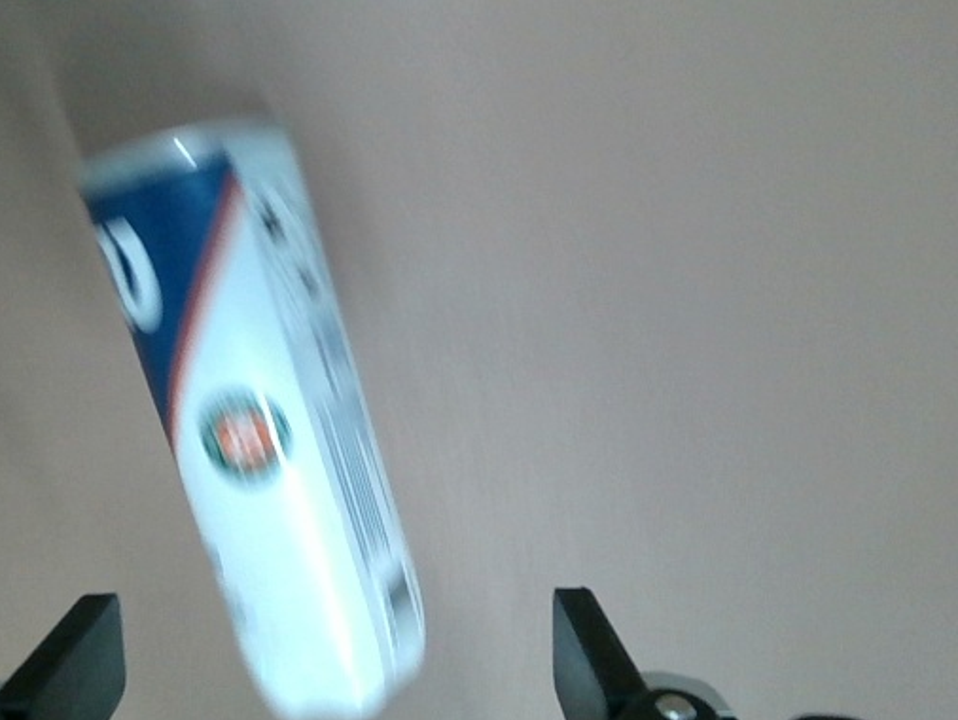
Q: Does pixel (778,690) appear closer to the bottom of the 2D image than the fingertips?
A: yes
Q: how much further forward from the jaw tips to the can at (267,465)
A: approximately 2.1 inches
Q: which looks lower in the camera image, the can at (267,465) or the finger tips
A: the finger tips
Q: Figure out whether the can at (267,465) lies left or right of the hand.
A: left
